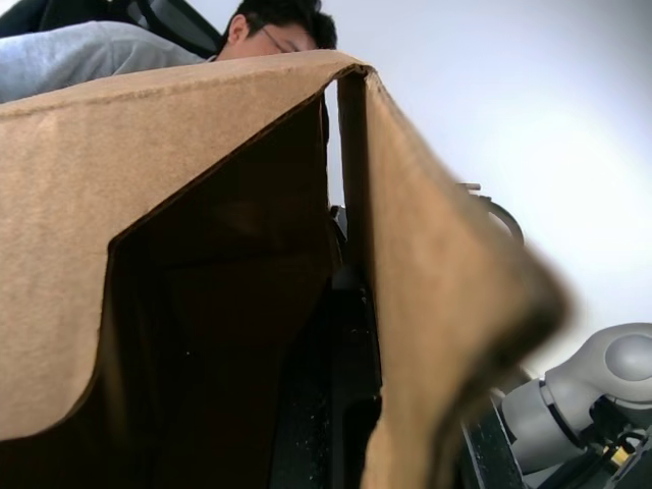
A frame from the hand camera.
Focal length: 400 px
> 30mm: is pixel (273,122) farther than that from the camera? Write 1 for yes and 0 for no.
1
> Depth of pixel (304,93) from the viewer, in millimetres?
56mm
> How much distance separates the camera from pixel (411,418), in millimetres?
58mm
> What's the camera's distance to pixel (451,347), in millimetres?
48mm
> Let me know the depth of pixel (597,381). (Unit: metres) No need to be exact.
0.30m
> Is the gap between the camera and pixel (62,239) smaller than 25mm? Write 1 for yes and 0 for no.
0
